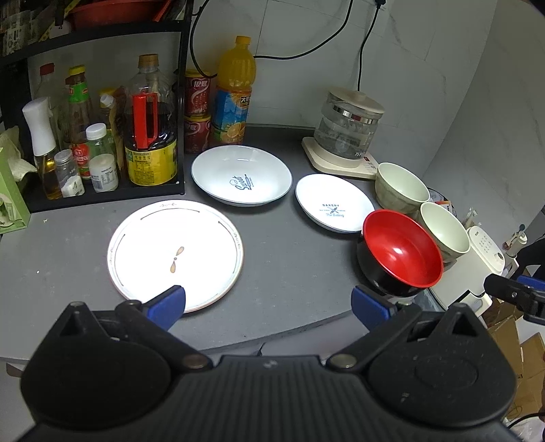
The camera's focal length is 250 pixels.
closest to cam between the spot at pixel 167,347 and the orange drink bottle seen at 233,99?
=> spot at pixel 167,347
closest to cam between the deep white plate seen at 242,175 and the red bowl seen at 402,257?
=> red bowl
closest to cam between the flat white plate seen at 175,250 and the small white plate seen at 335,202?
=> flat white plate
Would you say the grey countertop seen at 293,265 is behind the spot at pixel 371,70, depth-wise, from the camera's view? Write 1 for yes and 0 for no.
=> 0
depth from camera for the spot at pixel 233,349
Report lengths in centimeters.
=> 31.2
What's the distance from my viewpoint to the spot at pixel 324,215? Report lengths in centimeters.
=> 50.5
